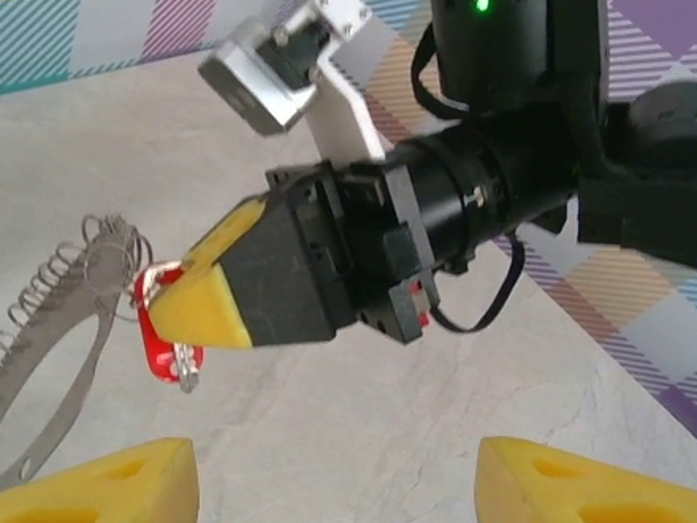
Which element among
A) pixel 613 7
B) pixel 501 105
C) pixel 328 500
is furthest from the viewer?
pixel 613 7

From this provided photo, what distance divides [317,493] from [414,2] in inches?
22.39

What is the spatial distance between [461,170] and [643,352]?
59.2 cm

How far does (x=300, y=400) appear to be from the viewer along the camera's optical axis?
1.554 feet

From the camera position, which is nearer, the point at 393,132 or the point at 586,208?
the point at 586,208

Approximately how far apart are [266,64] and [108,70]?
1.489 ft

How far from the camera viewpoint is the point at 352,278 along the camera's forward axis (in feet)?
0.817

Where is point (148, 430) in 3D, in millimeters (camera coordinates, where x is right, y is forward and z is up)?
(-130, 405, -110)

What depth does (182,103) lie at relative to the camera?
61.2cm

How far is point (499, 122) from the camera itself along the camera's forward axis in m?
0.275

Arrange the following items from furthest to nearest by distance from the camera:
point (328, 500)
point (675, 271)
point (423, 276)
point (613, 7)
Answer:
point (675, 271), point (613, 7), point (328, 500), point (423, 276)

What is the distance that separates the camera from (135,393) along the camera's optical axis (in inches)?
16.36

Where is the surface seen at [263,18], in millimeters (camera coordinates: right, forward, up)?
(-106, 763, 305)

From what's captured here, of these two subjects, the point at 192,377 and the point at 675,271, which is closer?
the point at 192,377

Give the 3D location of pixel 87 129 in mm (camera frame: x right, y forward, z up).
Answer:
(-229, 534, 116)

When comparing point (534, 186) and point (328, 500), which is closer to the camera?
point (534, 186)

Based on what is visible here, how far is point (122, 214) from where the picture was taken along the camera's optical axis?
49.6cm

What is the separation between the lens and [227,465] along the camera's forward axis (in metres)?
0.417

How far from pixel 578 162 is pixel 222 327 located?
0.513 ft

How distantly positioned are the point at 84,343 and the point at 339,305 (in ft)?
0.812

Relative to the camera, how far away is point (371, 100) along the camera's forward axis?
0.823 m

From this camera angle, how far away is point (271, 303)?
23.5cm
